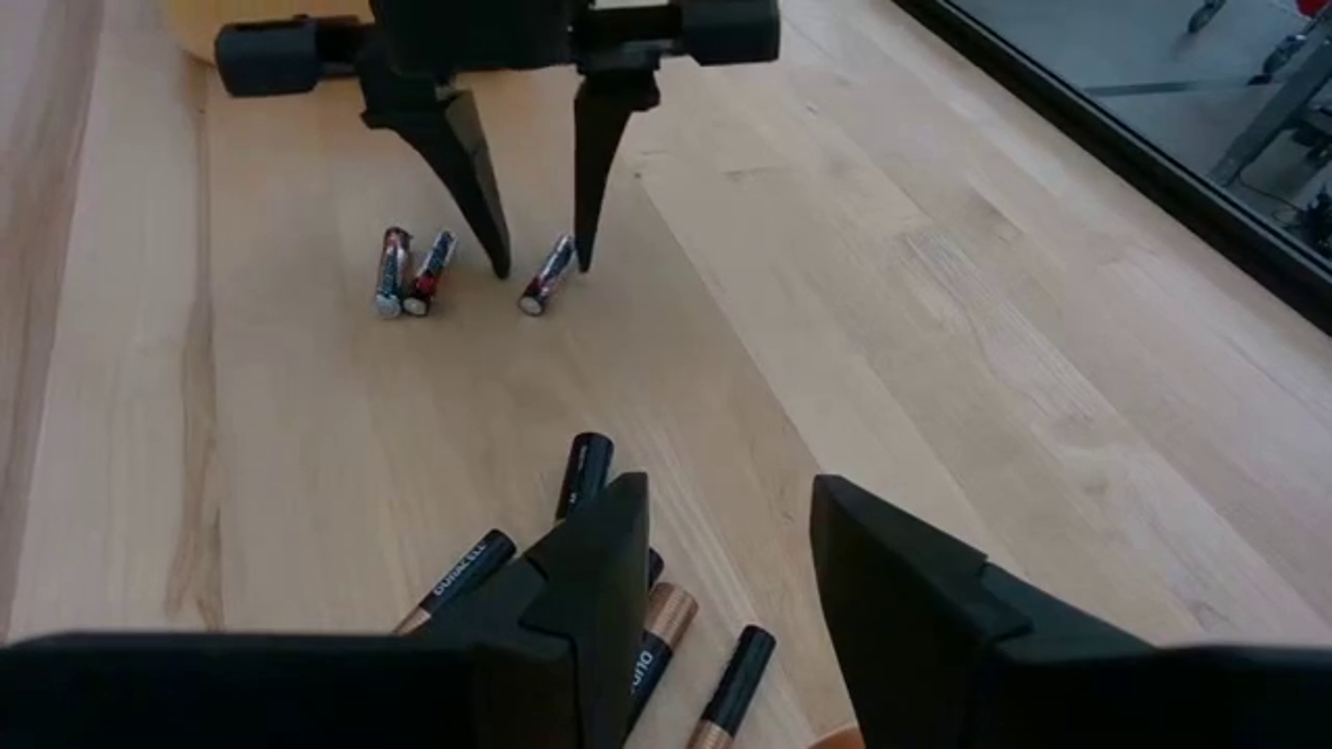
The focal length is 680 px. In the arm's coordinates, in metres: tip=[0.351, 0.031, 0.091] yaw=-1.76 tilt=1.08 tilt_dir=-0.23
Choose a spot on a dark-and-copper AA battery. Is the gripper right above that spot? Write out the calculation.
Dark-and-copper AA battery: pixel (723, 714)
Spot straight below the gripper: (679, 688)
Error right in the image ≈ 0.011 m
Error up in the image ≈ -0.008 m
Image right, in the arm's axes = (cos(yaw), sin(yaw)) = (cos(-1.76), sin(-1.76)) = (-0.188, -0.982)
Image up, in the arm's axes = (-sin(yaw), cos(yaw)) = (0.982, -0.188)
Move = error right × image right + error up × image up = 0.011 × (-0.188, -0.982) + (-0.008) × (0.982, -0.188) = (-0.010, -0.009) m
Goal = tip + move = (0.351, 0.031) + (-0.010, -0.009) = (0.341, 0.022) m
Distance to move = √((-0.010)² + (-0.009)²) = 0.013 m
Lined up (within 0.02 m)? 0.013 < 0.02, so yes
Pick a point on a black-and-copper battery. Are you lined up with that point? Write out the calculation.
Black-and-copper battery: pixel (442, 252)
Spot straight below the gripper: (679, 688)
Error right in the image ≈ -0.095 m
Error up in the image ≈ 0.158 m
Image right, in the arm's axes = (cos(yaw), sin(yaw)) = (cos(-1.76), sin(-1.76)) = (-0.188, -0.982)
Image up, in the arm's axes = (-sin(yaw), cos(yaw)) = (0.982, -0.188)
Move = error right × image right + error up × image up = -0.095 × (-0.188, -0.982) + 0.158 × (0.982, -0.188) = (0.173, 0.064) m
Goal = tip + move = (0.351, 0.031) + (0.173, 0.064) = (0.524, 0.095) m
Distance to move = √(0.173² + 0.064²) = 0.184 m
Lined up (within 0.02 m)? 0.184 ≥ 0.02, so no
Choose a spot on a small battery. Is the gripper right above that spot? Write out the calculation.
Small battery: pixel (396, 256)
Spot straight below the gripper: (679, 688)
Error right in the image ≈ -0.111 m
Error up in the image ≈ 0.151 m
Image right, in the arm's axes = (cos(yaw), sin(yaw)) = (cos(-1.76), sin(-1.76)) = (-0.188, -0.982)
Image up, in the arm's axes = (-sin(yaw), cos(yaw)) = (0.982, -0.188)
Move = error right × image right + error up × image up = -0.111 × (-0.188, -0.982) + 0.151 × (0.982, -0.188) = (0.169, 0.081) m
Goal = tip + move = (0.351, 0.031) + (0.169, 0.081) = (0.520, 0.112) m
Distance to move = √(0.169² + 0.081²) = 0.187 m
Lined up (within 0.02 m)? 0.187 ≥ 0.02, so no
